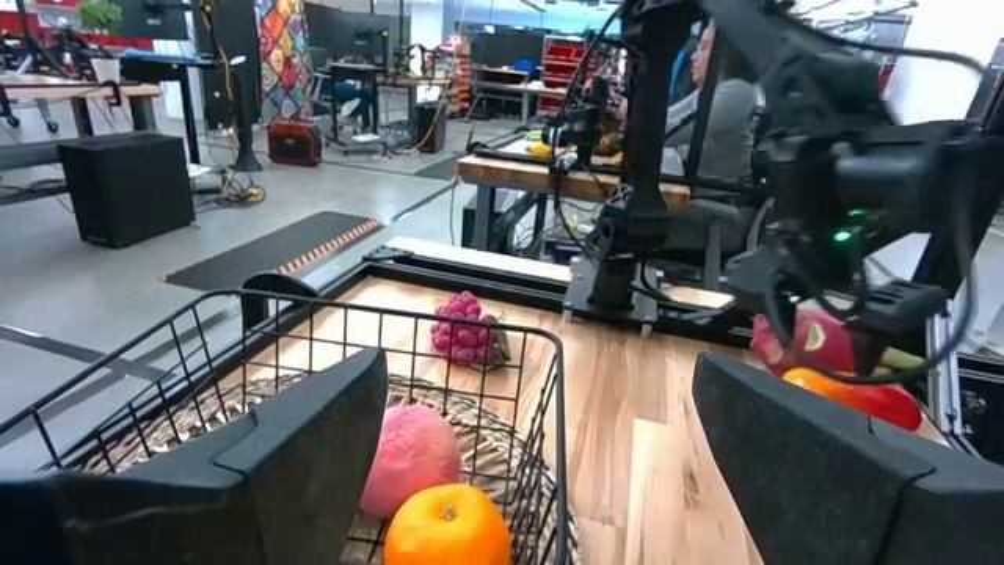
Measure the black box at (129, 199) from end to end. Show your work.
Actual size ≈ 61.2 cm
Edge pixels: (118, 134), (137, 242)
Apparent size = √((137 - 118)² + (242 - 134)²) = 110 px
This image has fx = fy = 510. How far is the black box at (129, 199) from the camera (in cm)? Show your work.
Distance from the camera = focal length × actual size / apparent size = 510 × 61.2 / 110 = 283.7 cm
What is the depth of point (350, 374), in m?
0.09
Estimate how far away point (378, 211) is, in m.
3.77
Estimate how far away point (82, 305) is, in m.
2.26
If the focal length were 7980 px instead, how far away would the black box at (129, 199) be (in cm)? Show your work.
Distance from the camera = focal length × actual size / apparent size = 7980 × 61.2 / 110 = 4439.8 cm
